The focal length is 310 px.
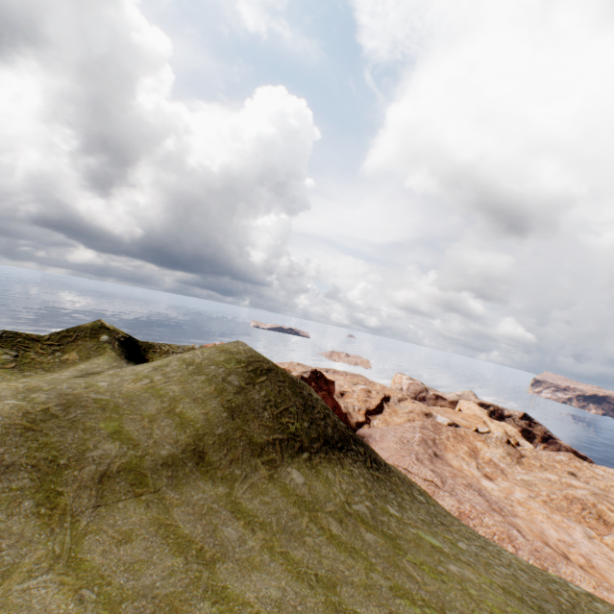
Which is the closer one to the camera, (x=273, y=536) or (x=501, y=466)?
(x=273, y=536)

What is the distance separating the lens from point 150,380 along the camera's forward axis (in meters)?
20.2

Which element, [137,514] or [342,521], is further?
[342,521]

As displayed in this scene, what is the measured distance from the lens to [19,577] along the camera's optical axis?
7.97m

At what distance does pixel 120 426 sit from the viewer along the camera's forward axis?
1512cm

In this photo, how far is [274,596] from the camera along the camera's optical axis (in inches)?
374

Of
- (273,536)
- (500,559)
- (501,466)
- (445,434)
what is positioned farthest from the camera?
(445,434)

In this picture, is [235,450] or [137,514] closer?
[137,514]

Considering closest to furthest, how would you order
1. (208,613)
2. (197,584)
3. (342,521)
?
(208,613) < (197,584) < (342,521)

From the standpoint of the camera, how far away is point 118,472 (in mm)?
12714

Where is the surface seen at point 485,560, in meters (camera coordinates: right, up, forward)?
(10.35, -14.82, 17.64)

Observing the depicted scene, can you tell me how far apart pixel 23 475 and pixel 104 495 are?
108 inches

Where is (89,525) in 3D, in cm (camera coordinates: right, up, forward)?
(-732, -743, 1031)

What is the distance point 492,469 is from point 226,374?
132 feet

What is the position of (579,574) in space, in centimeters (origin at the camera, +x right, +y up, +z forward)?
(1903, -1879, 2123)

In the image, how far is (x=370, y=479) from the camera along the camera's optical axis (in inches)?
828

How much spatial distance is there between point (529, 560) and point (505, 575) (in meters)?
8.11

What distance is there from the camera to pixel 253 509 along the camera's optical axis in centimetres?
1352

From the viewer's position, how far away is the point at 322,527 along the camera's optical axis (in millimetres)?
14014

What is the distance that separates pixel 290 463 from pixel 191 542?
7.51 meters

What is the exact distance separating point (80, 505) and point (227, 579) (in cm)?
589

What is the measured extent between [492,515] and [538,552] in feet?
11.8

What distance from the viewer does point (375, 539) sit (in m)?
14.6
